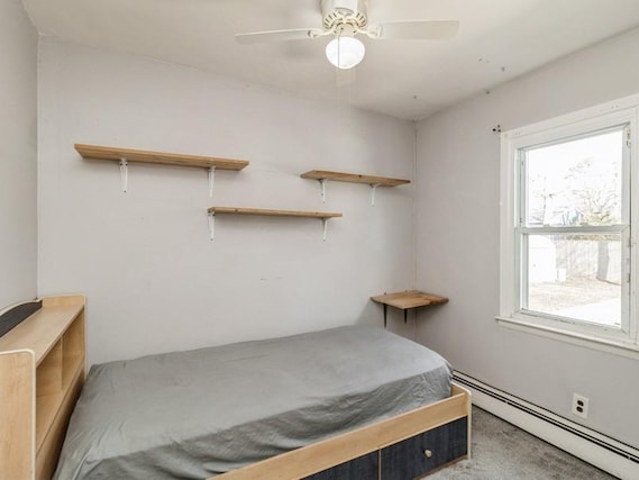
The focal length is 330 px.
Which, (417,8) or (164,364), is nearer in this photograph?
(417,8)

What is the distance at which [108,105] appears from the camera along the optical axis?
2.14 meters

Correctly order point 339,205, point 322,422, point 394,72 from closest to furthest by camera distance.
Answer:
point 322,422
point 394,72
point 339,205

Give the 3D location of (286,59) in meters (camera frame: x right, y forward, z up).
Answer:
(-0.21, 2.21, 1.21)

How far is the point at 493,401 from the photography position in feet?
8.17

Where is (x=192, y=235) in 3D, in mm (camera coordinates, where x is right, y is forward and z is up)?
(-889, 2349, 32)

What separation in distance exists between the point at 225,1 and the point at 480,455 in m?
2.95

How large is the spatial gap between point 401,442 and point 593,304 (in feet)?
4.88

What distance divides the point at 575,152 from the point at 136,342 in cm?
316

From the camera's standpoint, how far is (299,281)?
2.73 meters

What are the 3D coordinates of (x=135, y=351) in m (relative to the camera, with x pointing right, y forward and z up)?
(-1.20, 2.19, -0.73)

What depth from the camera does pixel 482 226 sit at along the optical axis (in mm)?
2629

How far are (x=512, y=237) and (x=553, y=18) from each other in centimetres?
138

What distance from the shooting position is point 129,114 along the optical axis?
219 centimetres

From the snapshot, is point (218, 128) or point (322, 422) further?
point (218, 128)

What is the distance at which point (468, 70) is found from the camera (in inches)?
90.1

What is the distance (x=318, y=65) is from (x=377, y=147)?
1.06 metres

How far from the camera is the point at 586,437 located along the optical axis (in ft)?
6.33

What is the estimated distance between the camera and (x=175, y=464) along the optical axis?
1303mm

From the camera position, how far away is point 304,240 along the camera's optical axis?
276 cm

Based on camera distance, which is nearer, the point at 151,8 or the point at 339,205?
the point at 151,8

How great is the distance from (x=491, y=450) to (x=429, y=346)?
43.8 inches

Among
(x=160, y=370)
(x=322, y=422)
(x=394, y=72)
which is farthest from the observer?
(x=394, y=72)
